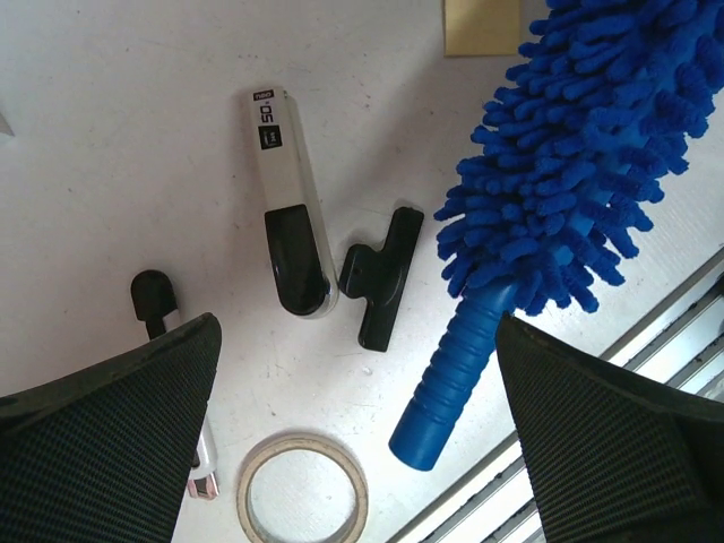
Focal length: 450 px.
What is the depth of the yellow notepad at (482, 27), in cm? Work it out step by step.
Physical size ~ 5.2 cm
Edges: (445, 27), (519, 27)
Apparent size = 519 - 445 = 74 px
Depth = focal length * physical size / apparent size = 450 * 5.2 / 74 = 31.6 cm
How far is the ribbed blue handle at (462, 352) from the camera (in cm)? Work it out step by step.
Physical size ~ 8.8 cm
Edges: (406, 464), (499, 281)
Apparent size = sqrt((499 - 406)**2 + (464 - 281)**2) = 205 px
Depth = focal length * physical size / apparent size = 450 * 8.8 / 205 = 19.3 cm
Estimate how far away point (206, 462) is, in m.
0.310
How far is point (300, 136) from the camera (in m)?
0.295
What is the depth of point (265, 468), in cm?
31.5
